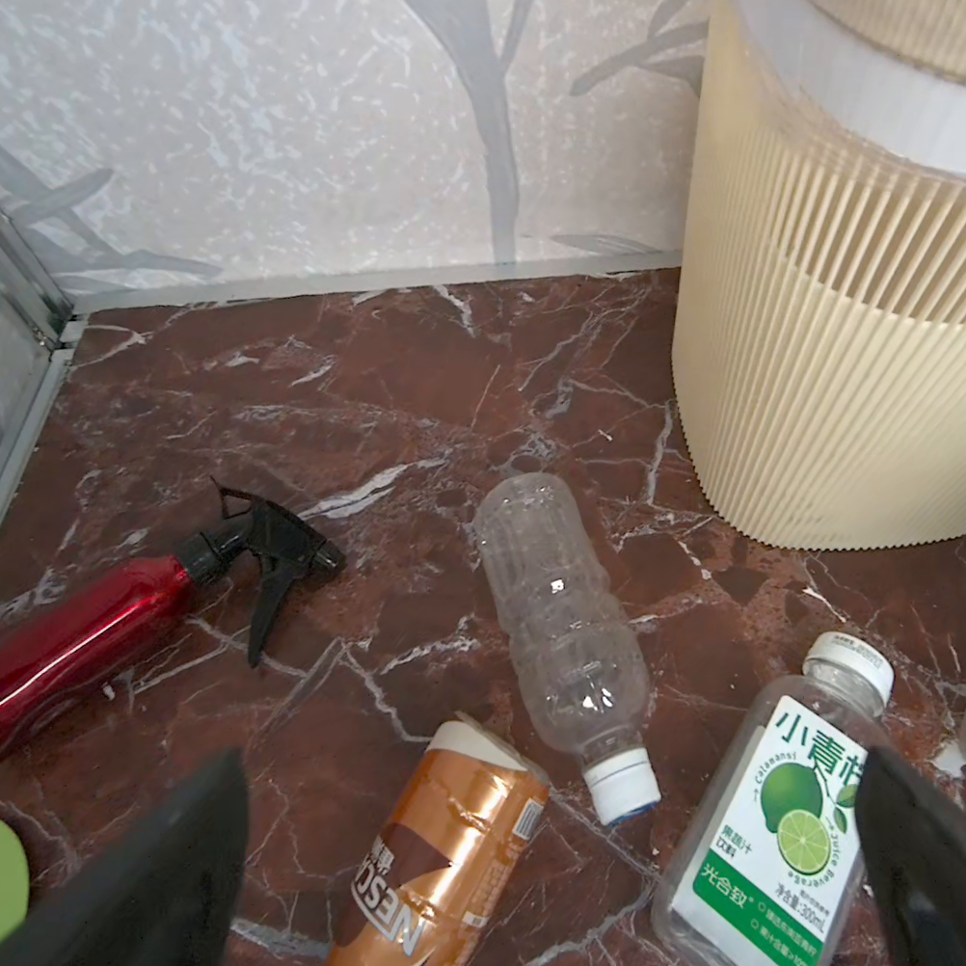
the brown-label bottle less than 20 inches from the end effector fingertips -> Yes.
